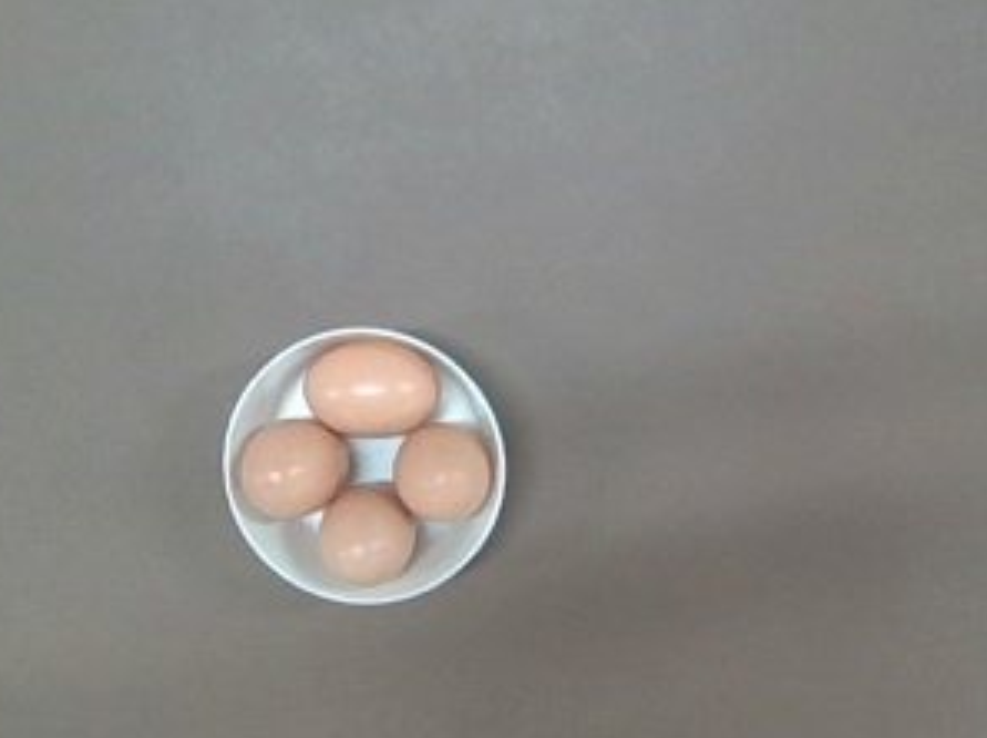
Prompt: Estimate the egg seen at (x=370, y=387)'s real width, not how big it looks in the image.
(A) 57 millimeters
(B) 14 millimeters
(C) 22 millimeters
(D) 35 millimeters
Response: A

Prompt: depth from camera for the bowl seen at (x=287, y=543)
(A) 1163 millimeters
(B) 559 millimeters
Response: B

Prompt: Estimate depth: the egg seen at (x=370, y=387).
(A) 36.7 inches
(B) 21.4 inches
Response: B

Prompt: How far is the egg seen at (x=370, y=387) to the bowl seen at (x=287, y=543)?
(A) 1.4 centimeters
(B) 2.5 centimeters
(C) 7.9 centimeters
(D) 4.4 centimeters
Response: C

